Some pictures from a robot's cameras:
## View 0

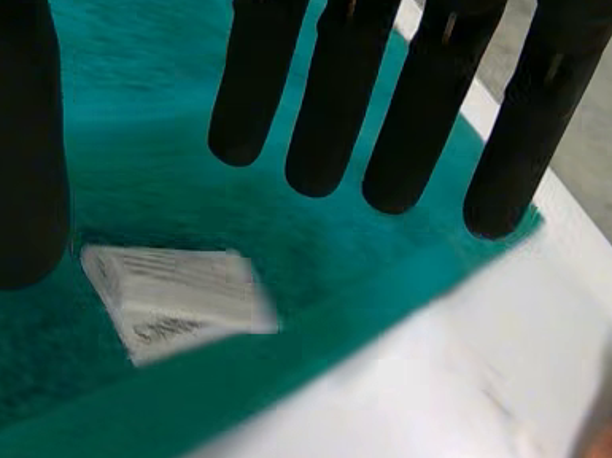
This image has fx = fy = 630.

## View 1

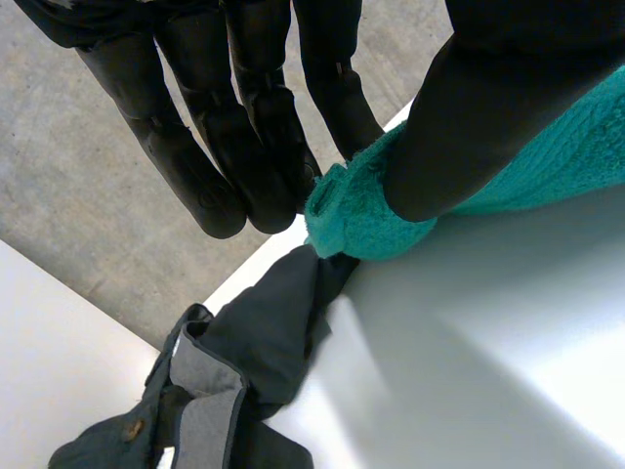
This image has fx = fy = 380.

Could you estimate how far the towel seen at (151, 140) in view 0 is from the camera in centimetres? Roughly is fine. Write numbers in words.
nineteen centimetres
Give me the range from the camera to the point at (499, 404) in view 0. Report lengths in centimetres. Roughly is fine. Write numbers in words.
twenty-four centimetres
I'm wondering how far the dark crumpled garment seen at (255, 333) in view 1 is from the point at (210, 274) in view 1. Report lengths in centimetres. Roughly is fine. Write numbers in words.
thirty-three centimetres
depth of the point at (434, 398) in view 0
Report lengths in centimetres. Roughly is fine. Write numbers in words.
twenty-one centimetres
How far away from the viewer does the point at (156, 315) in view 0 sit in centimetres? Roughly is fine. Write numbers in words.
fifteen centimetres
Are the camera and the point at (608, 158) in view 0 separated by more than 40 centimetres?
yes
